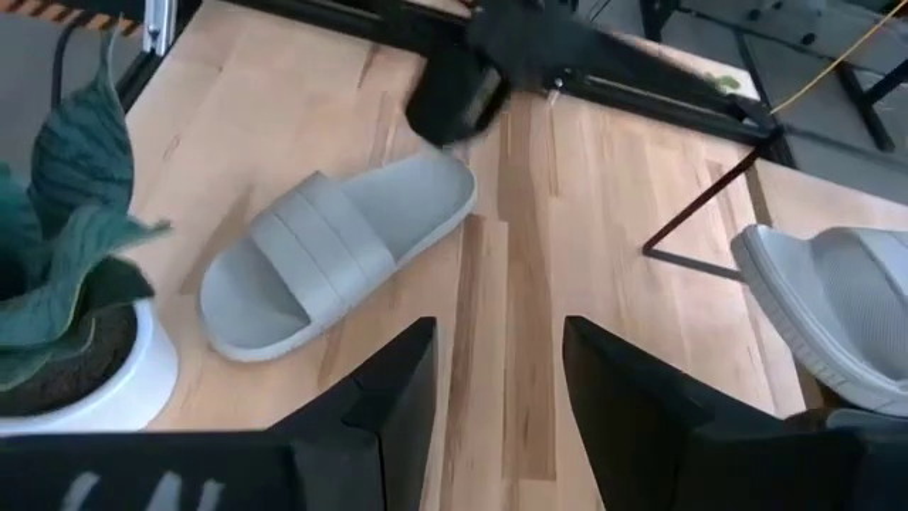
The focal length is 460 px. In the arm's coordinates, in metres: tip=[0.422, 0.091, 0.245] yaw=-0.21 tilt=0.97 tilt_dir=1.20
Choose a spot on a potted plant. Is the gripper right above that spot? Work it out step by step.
Potted plant: pixel (70, 270)
Where the gripper would land: (391, 484)
Gap right in the picture ≈ -0.130 m
Gap up in the picture ≈ 0.033 m
Picture right, in the arm's axes = (cos(yaw), sin(yaw)) = (cos(-0.21), sin(-0.21)) = (0.978, -0.208)
Picture up, in the arm's axes = (-sin(yaw), cos(yaw)) = (0.208, 0.978)
Move = gap right · picture right + gap up · picture up = -0.130 · (0.978, -0.208) + 0.033 · (0.208, 0.978) = (-0.120, 0.059) m
Goal = tip + move = (0.422, 0.091) + (-0.120, 0.059) = (0.302, 0.150) m
Length of the move = √((-0.120)² + 0.059²) = 0.134 m
Lined up (within 0.02 m)? 0.134 ≥ 0.02, so no
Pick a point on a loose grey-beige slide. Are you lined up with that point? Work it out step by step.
Loose grey-beige slide: pixel (329, 249)
Where the gripper would land: (391, 484)
Gap right in the picture ≈ -0.065 m
Gap up in the picture ≈ 0.143 m
Picture right, in the arm's axes = (cos(yaw), sin(yaw)) = (cos(-0.21), sin(-0.21)) = (0.978, -0.208)
Picture up, in the arm's axes = (-sin(yaw), cos(yaw)) = (0.208, 0.978)
Move = gap right · picture right + gap up · picture up = -0.065 · (0.978, -0.208) + 0.143 · (0.208, 0.978) = (-0.034, 0.153) m
Goal = tip + move = (0.422, 0.091) + (-0.034, 0.153) = (0.388, 0.244) m
Length of the move = √((-0.034)² + 0.153²) = 0.157 m
Lined up (within 0.02 m)? 0.157 ≥ 0.02, so no
